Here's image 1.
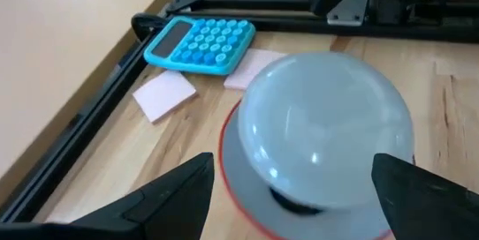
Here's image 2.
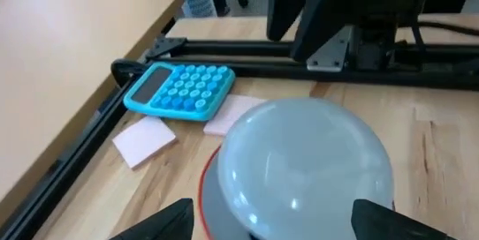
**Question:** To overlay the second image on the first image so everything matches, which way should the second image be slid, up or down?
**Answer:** Up.

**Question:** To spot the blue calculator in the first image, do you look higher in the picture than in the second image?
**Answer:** Yes.

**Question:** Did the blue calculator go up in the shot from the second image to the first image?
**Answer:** Yes.

